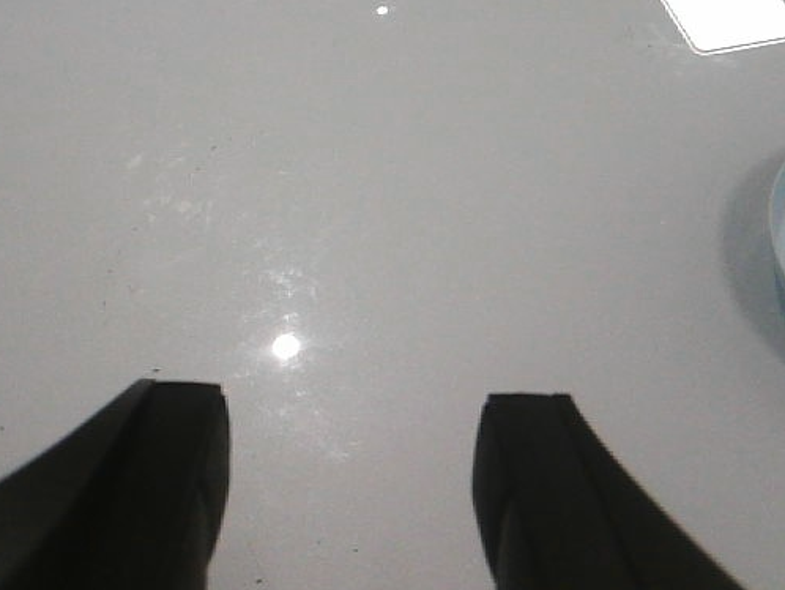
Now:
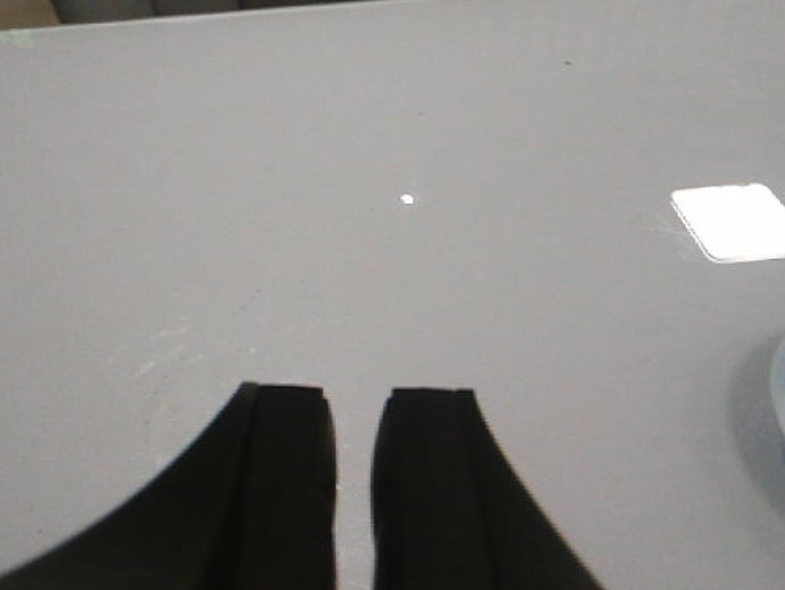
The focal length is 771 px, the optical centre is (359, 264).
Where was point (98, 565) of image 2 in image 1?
on the gripper
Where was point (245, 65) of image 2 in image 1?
out of view
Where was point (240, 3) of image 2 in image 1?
out of view
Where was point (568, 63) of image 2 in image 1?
out of view
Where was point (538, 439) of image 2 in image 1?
[522, 290]
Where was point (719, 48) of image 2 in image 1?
out of view
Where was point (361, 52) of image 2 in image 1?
out of view
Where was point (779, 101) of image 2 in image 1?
out of view
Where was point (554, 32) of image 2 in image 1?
out of view
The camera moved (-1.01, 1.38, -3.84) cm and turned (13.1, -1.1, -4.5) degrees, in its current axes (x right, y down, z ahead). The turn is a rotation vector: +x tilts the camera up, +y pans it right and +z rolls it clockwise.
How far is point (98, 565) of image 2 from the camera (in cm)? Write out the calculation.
Match in image 1: it moves with the camera, so can't triangulate
Depth ~ 7.0 cm
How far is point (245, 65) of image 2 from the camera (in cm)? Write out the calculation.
Match in image 1: out of view, so can't triangulate
Depth ~ 76.3 cm
